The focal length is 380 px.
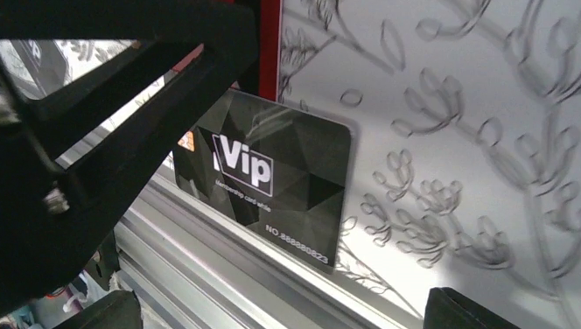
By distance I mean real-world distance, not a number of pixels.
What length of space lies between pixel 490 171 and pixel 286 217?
0.068m

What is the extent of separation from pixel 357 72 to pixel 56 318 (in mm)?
479

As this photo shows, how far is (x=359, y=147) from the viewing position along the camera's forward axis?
0.104 meters

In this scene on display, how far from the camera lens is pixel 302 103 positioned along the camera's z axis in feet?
0.366

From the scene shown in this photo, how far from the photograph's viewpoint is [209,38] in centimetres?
9.2

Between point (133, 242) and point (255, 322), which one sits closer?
point (255, 322)

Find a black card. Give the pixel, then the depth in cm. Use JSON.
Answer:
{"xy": [269, 186], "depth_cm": 13.1}

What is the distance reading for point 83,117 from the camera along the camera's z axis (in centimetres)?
11.1

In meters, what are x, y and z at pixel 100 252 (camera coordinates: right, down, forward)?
(-0.121, 0.056, 0.233)

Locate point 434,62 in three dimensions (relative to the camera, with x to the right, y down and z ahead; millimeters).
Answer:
(32, -23, 85)

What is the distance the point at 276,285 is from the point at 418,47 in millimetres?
102

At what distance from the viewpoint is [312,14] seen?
0.100 m

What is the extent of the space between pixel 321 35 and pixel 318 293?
86 millimetres

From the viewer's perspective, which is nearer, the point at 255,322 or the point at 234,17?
the point at 234,17

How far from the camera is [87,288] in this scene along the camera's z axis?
291 mm

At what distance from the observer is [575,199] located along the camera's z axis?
0.248ft

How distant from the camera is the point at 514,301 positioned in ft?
0.294

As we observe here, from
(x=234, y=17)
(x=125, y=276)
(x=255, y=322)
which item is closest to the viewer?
(x=234, y=17)
